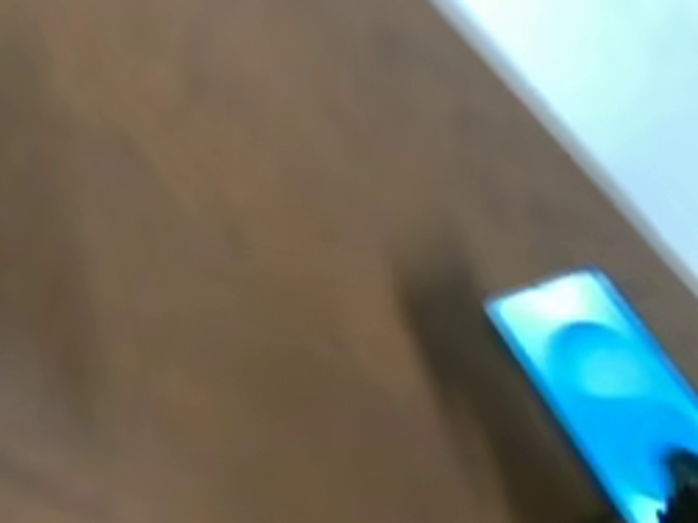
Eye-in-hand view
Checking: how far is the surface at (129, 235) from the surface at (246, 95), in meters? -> 0.149 m.
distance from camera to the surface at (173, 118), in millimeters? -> 543 mm.
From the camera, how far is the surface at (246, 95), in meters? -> 0.594 m.
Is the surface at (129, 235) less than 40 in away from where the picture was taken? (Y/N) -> Y.
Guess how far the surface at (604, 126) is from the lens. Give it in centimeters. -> 84.8 cm.
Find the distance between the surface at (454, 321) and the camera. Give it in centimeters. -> 67.6 cm.
